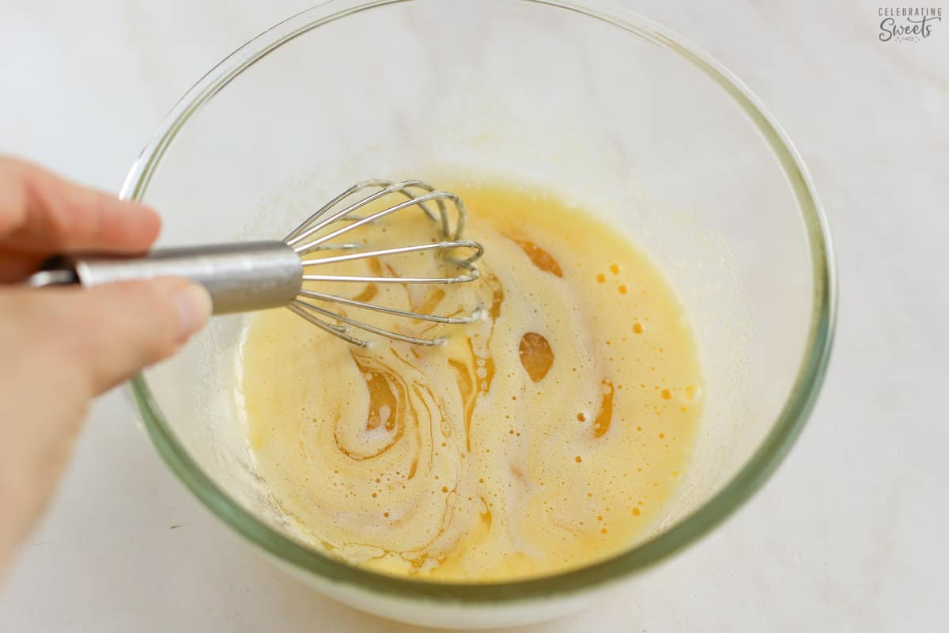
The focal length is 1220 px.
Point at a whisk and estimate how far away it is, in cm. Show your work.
Position in the image: (300, 264)
Opposite edges: (30, 283), (482, 248)
Size in pixels = √((482 - 30)² + (283 - 248)²) = 453 px
Real size ≈ 14.2 cm
Depth = focal length · real size / size in pixels = 1220 · 14.2 / 453 = 38.2 cm
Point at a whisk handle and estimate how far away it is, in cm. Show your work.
Position in the image: (200, 266)
Opposite edges: (33, 275), (300, 275)
Size in pixels = 300 - 33 = 267 px
Real size ≈ 7.9 cm
Depth = focal length · real size / size in pixels = 1220 · 7.9 / 267 = 36.1 cm
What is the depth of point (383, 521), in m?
0.461
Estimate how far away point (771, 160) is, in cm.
45.8
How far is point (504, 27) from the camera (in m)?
0.525
